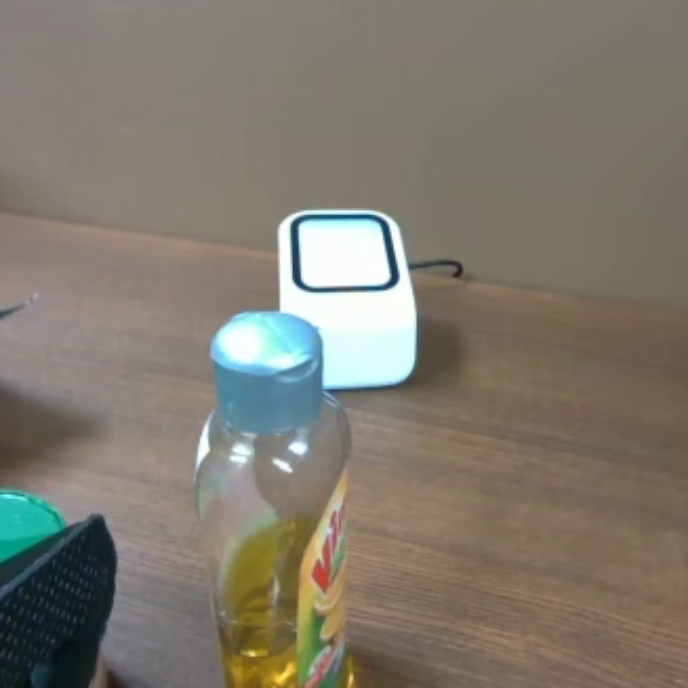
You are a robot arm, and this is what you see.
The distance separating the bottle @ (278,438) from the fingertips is 112 mm.
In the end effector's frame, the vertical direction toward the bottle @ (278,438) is down.
